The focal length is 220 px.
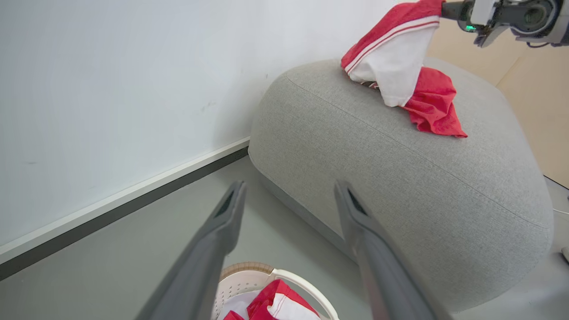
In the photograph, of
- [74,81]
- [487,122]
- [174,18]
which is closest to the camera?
[74,81]

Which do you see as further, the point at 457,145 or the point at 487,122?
the point at 487,122

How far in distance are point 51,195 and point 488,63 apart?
4.941 feet

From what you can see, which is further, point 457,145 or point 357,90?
point 357,90

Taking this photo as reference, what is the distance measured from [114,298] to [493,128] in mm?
762

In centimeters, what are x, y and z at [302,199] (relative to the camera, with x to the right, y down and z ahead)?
(3.6, 6.5, 48.1)

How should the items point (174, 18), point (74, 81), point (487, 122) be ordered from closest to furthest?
point (74, 81)
point (174, 18)
point (487, 122)

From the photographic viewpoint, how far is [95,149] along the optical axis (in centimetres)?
36.5

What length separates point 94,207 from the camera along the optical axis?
41.7 cm

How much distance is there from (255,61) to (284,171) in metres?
0.294

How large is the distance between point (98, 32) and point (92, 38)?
0.011m

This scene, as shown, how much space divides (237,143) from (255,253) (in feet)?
1.102

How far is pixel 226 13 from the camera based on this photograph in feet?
1.341

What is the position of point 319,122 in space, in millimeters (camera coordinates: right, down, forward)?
(63, -87, 398)

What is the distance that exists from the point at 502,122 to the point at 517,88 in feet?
2.456

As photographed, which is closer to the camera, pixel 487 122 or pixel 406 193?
pixel 406 193

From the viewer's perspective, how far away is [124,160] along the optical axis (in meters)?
0.421

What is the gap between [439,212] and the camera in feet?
1.054

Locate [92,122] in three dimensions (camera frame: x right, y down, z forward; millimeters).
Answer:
(-314, -77, 339)

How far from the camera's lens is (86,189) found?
391mm

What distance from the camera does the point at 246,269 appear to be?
325 millimetres

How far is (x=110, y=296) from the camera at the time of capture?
1.218 feet

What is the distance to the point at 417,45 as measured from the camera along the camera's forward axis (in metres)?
0.335
